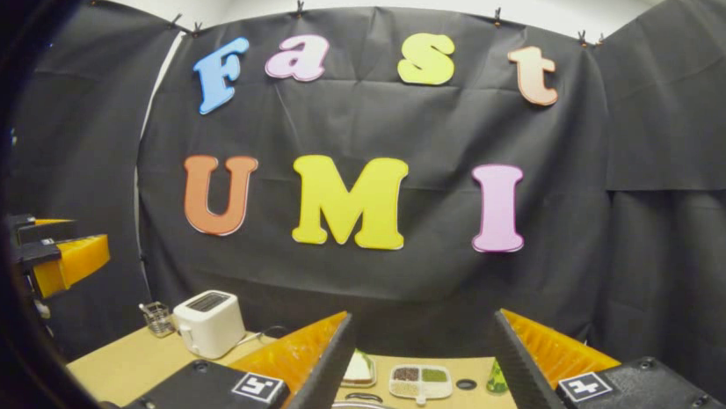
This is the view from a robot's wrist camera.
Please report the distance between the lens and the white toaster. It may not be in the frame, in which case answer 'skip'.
about 23.7 in
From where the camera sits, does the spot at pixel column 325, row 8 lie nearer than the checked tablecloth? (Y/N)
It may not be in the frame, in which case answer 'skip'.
skip
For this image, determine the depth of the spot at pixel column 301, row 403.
about 2.6 in
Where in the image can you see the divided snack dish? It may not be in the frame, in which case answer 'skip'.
column 420, row 383
